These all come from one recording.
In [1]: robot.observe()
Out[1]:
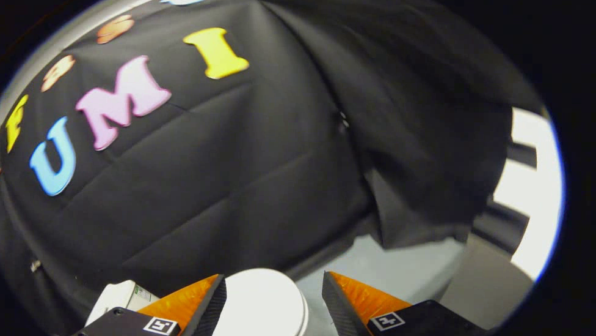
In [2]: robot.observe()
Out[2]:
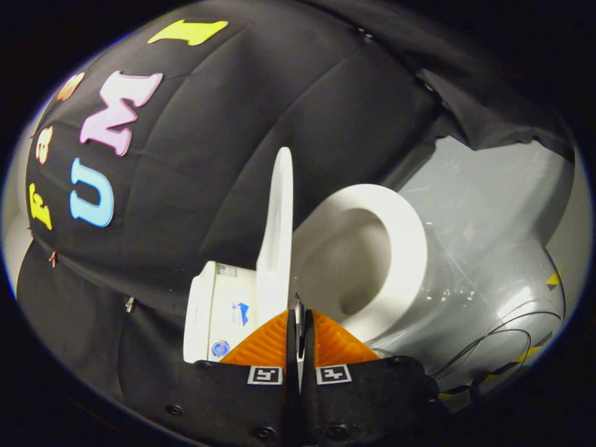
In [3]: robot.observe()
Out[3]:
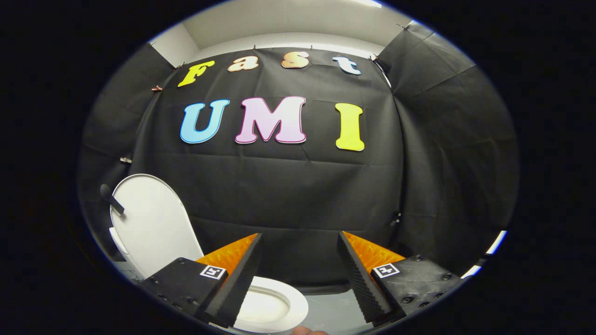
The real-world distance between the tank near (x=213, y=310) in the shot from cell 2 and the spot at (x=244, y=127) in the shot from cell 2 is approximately 63.2 cm.
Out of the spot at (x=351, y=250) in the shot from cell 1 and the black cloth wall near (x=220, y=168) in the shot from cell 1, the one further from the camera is the spot at (x=351, y=250) in the shot from cell 1.
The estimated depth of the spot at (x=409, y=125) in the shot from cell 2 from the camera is 64.9 cm.
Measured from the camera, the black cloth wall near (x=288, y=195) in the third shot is 71.6 cm away.
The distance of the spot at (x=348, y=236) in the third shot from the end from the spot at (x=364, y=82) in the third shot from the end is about 82.5 cm.
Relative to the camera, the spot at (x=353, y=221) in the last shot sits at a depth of 71.0 cm.
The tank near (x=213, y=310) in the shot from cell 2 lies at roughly 45.8 cm from the camera.
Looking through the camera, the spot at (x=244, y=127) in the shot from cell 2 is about 57.2 cm away.
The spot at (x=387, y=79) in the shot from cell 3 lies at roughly 80.8 cm from the camera.
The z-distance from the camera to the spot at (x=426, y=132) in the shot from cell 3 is 56.8 cm.
